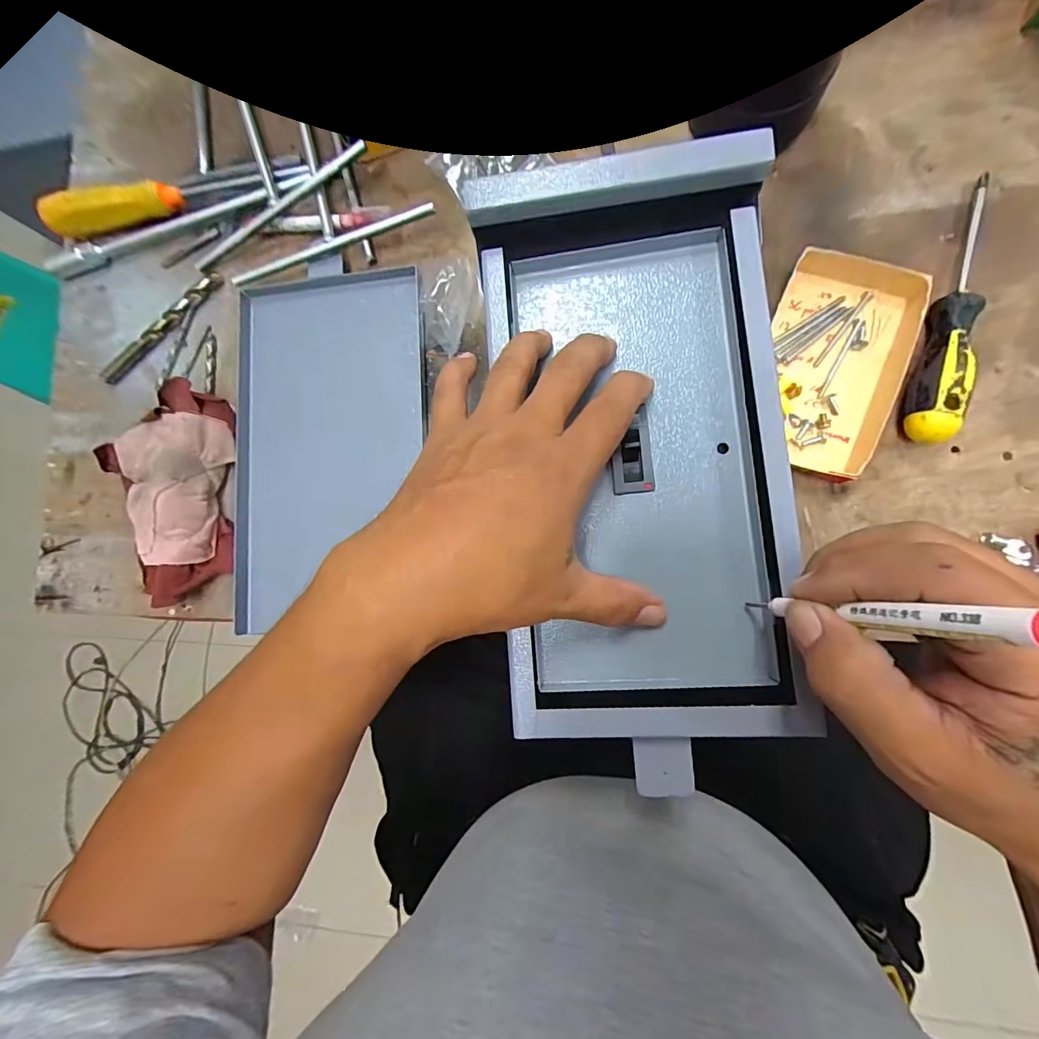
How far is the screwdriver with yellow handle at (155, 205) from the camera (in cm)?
39.6
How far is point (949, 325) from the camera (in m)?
0.29
